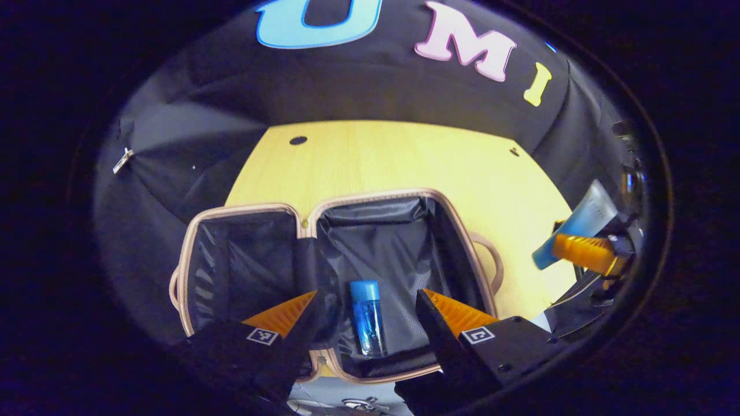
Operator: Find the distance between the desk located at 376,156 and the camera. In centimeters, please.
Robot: 48.4 cm or so.
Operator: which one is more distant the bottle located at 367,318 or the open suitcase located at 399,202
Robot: The open suitcase, by depth.
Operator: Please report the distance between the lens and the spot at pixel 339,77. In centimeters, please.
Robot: Its depth is about 38.1 cm.
